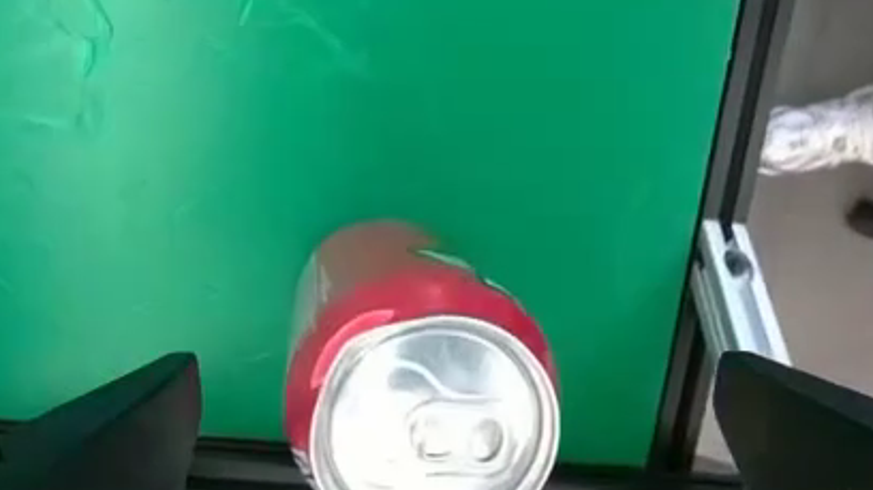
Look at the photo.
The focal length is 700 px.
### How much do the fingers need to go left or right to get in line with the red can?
0.5 cm left

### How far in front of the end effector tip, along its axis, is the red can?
2.0 cm

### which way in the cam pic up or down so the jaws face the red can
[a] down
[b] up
[a] down

